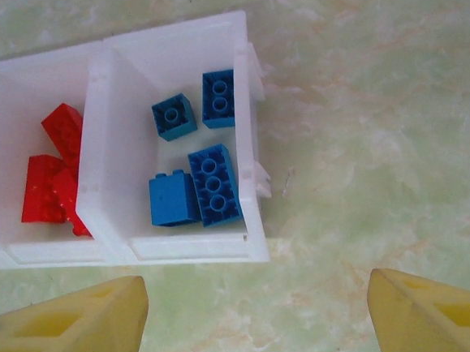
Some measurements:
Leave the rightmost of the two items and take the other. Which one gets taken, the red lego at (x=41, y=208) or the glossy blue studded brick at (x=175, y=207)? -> the red lego
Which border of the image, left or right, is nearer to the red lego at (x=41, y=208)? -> left
